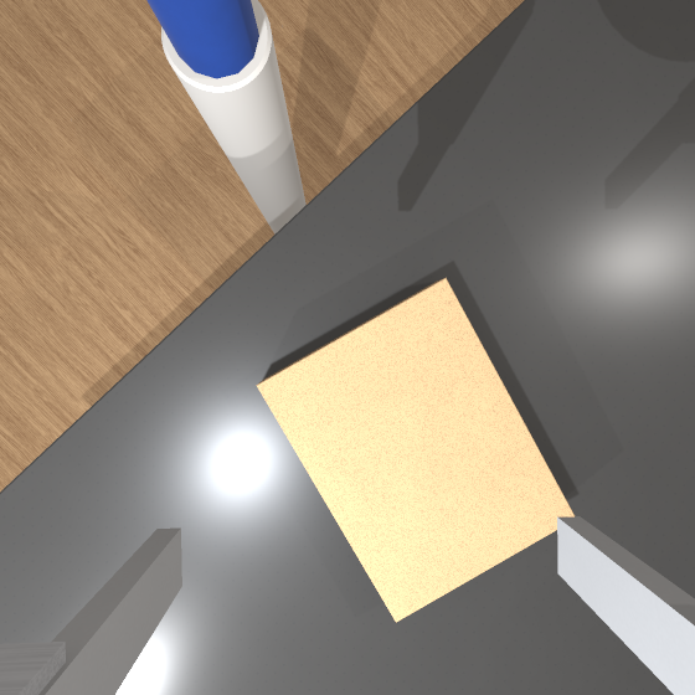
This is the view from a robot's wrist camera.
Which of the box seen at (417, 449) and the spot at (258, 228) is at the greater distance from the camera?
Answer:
My answer is the spot at (258, 228).
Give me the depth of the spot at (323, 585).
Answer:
The spot at (323, 585) sits about 394 mm away.
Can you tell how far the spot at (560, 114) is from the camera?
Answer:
Its depth is about 378 mm.
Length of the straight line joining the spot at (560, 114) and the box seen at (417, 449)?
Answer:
Approximately 325 mm.
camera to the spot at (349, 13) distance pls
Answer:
1093 mm, roughly.
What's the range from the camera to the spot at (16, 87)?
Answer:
It's roughly 1070 mm from the lens.
